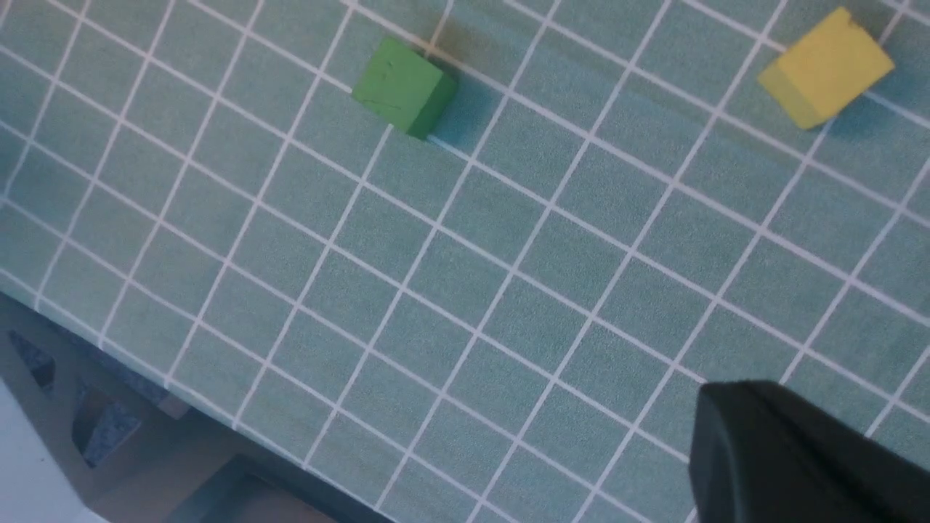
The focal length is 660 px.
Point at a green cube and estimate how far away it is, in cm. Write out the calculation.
Position in the image: (405, 89)
Opposite edges: (368, 64), (440, 113)
Size in pixels = sqrt((440 - 368)^2 + (113 - 64)^2) = 87 px
Physical size ≈ 4.4 cm
Distance = focal length * physical size / size in pixels = 660 * 4.4 / 87 = 33.4 cm
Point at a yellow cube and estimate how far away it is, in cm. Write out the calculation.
Position in the image: (831, 66)
Opposite edges: (799, 40), (851, 101)
Size in pixels = sqrt((851 - 799)^2 + (101 - 40)^2) = 80 px
Physical size ≈ 3.5 cm
Distance = focal length * physical size / size in pixels = 660 * 3.5 / 80 = 28.9 cm
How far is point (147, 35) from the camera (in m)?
0.395
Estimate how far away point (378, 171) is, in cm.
37.1
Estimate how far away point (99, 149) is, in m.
0.406
